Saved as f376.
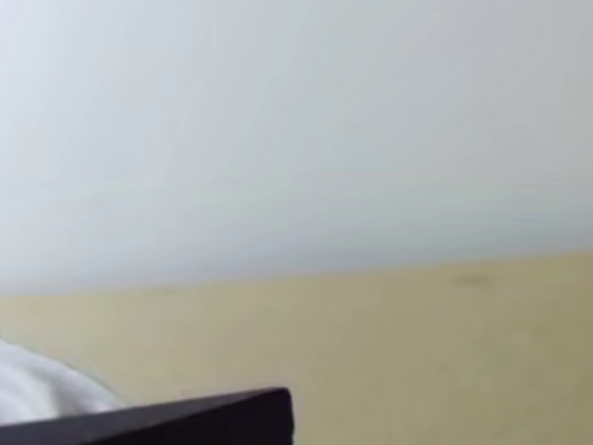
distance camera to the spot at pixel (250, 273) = 650 mm
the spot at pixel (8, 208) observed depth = 718 mm
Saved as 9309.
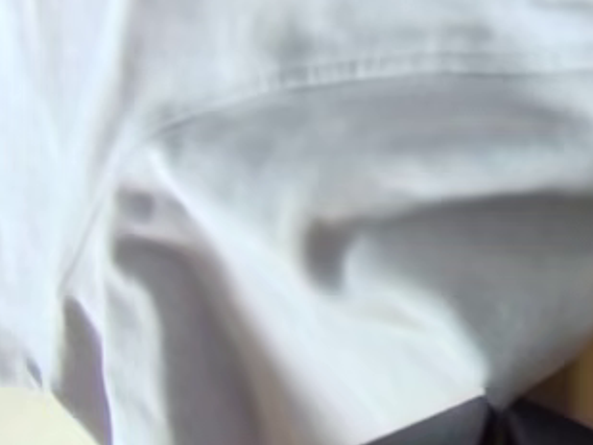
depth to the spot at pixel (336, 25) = 129 mm
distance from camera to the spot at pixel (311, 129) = 133 mm
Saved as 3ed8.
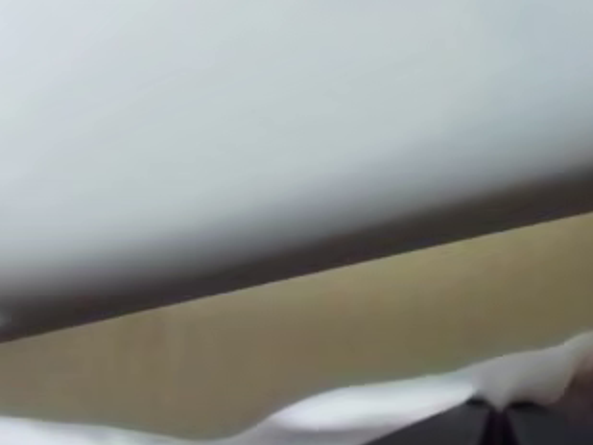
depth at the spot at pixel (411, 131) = 230 mm
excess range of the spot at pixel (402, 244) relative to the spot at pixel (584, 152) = 70 mm
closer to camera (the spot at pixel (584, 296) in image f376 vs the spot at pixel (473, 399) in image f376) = the spot at pixel (473, 399) in image f376
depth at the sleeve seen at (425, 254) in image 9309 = 121 mm
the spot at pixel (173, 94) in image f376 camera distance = 623 mm
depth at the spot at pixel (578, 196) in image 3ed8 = 257 mm
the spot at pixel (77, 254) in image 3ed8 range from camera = 339 mm
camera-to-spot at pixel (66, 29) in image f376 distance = 638 mm
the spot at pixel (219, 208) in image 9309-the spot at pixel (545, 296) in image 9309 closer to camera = the spot at pixel (545, 296) in image 9309
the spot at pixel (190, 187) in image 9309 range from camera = 156 mm
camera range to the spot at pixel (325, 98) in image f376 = 583 mm
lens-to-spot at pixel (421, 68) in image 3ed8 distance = 202 mm
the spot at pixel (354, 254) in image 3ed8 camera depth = 315 mm
